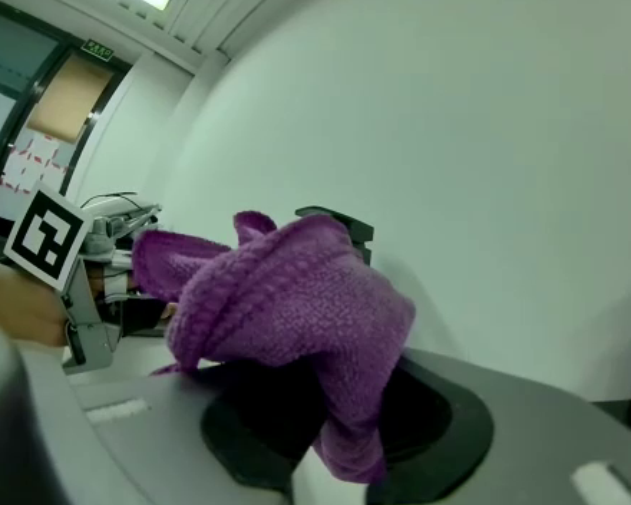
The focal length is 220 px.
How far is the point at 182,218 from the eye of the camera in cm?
100.1

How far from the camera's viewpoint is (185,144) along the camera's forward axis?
1.63 metres

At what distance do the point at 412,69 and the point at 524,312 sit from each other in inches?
17.09

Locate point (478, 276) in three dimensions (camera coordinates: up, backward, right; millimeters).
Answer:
(-29, -193, 173)

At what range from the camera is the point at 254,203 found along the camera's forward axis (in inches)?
21.24

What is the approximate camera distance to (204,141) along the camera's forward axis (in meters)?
1.16

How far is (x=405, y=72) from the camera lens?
306mm

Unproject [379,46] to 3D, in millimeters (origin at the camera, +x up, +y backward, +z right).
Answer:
(491, -371, 133)

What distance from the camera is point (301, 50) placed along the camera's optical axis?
25.76 inches

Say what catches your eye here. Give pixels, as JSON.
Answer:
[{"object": "faucet", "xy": [342, 225]}, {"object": "cloth", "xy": [288, 314]}]

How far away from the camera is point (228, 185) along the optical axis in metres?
0.69

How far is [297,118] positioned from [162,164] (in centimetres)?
192.8

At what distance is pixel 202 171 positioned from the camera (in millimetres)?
965

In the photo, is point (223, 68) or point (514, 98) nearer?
point (514, 98)

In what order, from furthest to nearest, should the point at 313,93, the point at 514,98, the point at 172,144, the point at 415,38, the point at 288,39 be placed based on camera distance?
the point at 172,144 → the point at 288,39 → the point at 313,93 → the point at 415,38 → the point at 514,98

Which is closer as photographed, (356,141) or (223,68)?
(356,141)

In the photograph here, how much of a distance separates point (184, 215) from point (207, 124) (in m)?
0.74

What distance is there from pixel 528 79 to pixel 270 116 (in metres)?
0.67
